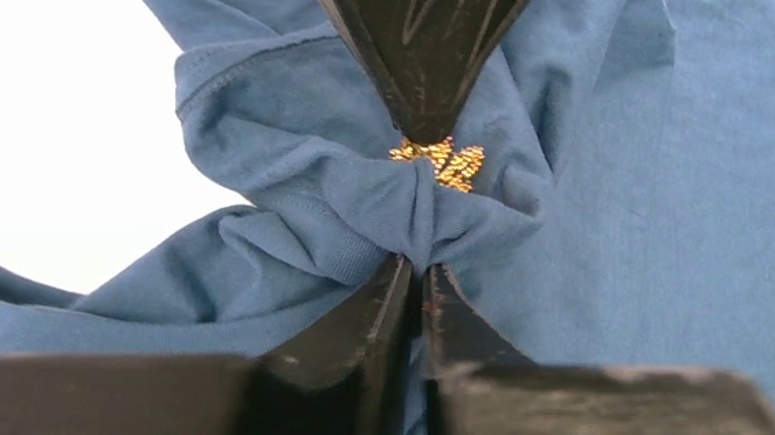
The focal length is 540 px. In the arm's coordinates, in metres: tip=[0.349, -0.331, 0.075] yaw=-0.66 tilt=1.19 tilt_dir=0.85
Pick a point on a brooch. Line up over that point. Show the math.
Brooch: at (441, 162)
Going straight down, the gripper lands at: (417, 265)
Gap right in the image ≈ 0.005 m
Gap up in the image ≈ 0.026 m
Image right, in the arm's axes = (cos(yaw), sin(yaw)) = (cos(-0.66), sin(-0.66)) = (0.790, -0.613)
Image up, in the arm's axes = (-sin(yaw), cos(yaw)) = (0.613, 0.790)
Move = gap right × image right + gap up × image up = 0.005 × (0.790, -0.613) + 0.026 × (0.613, 0.790) = (0.020, 0.017) m
New position = tip + move = (0.349, -0.331) + (0.020, 0.017) = (0.369, -0.314) m
Distance to move = √(0.020² + 0.017²) = 0.026 m
Already lined up (within 0.02 m)? 0.026 ≥ 0.02, so no
